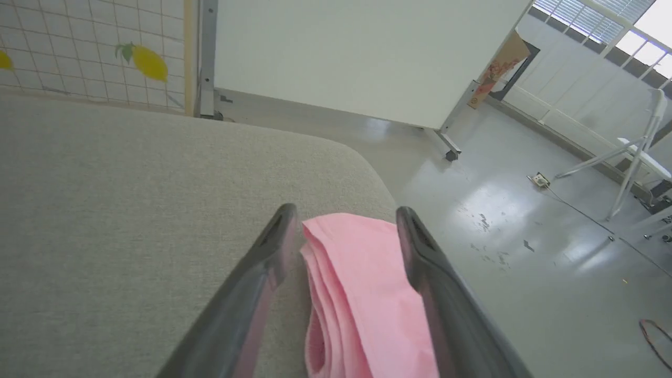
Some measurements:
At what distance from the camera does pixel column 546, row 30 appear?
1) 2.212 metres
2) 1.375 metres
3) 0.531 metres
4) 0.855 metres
1
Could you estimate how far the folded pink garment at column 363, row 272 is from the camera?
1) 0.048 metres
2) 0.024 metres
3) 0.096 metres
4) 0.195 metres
4
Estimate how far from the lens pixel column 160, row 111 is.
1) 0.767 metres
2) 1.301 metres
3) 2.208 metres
1
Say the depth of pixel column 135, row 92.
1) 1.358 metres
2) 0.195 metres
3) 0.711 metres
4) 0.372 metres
3
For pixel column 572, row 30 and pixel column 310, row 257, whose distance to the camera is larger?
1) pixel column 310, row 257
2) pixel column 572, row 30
2
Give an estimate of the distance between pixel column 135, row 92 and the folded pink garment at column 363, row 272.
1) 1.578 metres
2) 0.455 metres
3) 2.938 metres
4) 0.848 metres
4
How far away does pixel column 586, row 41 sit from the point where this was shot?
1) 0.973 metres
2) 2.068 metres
2
